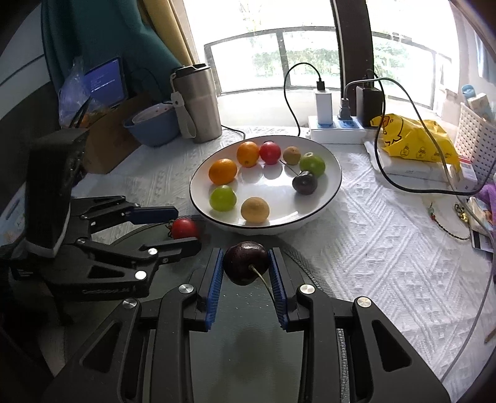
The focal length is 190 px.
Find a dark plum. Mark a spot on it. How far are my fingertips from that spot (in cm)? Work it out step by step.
Where the fingertips would meet: at (246, 255), depth ≈ 12.9 cm
Dark plum: at (305, 183), depth ≈ 19.2 cm
Forward = object depth − fingertip depth = 19.2 − 12.9 = 6.3 cm
Right of the fingertips ≈ 6.1 cm
Down from the fingertips ≈ -5.7 cm
Distance = √(forward² + right² + down²) = √(6.3² + 6.1² + (-5.7)²) = 10.5 cm
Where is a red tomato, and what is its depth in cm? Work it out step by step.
Location: (270, 153)
Opposite edges: (270, 141), (270, 165)
Apparent size = 165 − 141 = 24 px
Physical size ≈ 3.3 cm
Depth = focal length × physical size ÷ apparent size = 190 × 3.3 ÷ 24 = 26.1 cm
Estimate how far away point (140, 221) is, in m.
0.180
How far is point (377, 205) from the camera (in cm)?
17.6
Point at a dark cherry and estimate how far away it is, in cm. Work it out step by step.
Location: (246, 263)
Opposite edges: (226, 275), (264, 248)
Apparent size = √((264 − 226)² + (275 − 248)²) = 47 px
Physical size ≈ 2.9 cm
Depth = focal length × physical size ÷ apparent size = 190 × 2.9 ÷ 47 = 11.7 cm
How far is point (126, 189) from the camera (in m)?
0.309
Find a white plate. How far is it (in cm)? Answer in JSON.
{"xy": [328, 198], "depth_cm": 16.4}
